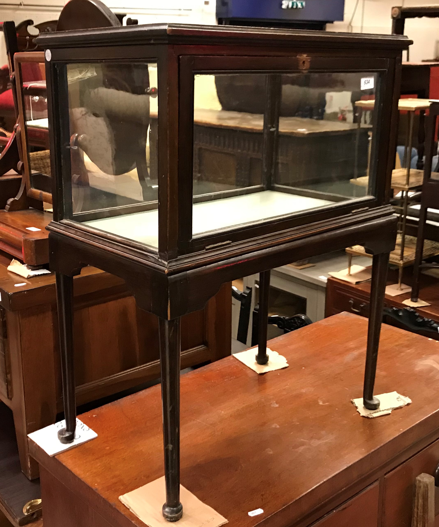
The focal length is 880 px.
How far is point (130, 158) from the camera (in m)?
1.72
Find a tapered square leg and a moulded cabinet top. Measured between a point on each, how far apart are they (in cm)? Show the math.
Tapered square leg: pixel (171, 413), depth ≈ 165.7 cm
Moulded cabinet top: pixel (217, 37), depth ≈ 152.3 cm
Offset across the image ≈ 67.6 cm
Depth offset = 165.7 - 152.3 = 13.4 cm
Distance = sqrt(offset across the image^2 + depth offset^2) = sqrt(67.6^2 + 13.4^2) = 68.9 cm
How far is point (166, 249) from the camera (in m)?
1.58
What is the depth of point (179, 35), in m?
1.48
